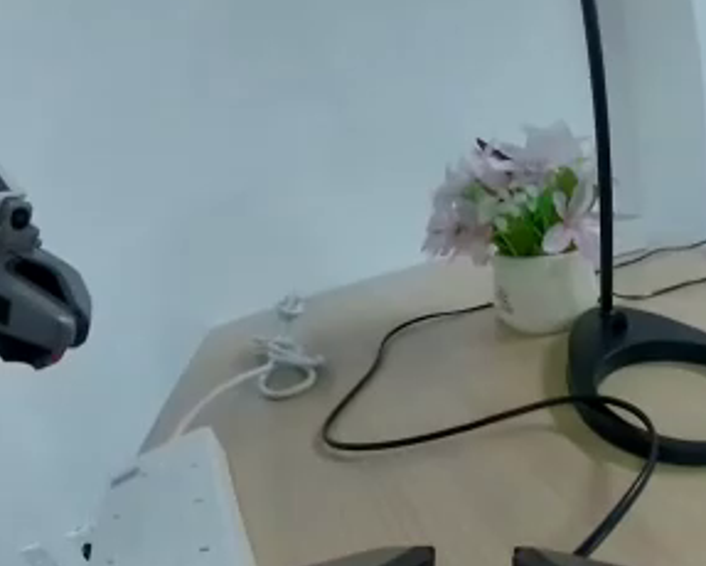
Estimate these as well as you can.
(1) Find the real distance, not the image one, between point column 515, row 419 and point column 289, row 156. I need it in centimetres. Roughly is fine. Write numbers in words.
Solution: Seventy-two centimetres.
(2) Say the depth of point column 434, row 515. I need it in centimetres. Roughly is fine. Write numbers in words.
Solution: Seventeen centimetres.
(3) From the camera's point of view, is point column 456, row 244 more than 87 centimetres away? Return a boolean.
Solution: False
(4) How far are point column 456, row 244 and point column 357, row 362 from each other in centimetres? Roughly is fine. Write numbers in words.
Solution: Sixteen centimetres.
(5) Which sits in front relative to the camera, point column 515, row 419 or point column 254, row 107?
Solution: Point column 515, row 419.
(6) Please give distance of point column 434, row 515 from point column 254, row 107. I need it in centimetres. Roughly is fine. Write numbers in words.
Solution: Eighty-one centimetres.
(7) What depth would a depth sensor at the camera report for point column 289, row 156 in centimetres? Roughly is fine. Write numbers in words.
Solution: Eighty centimetres.
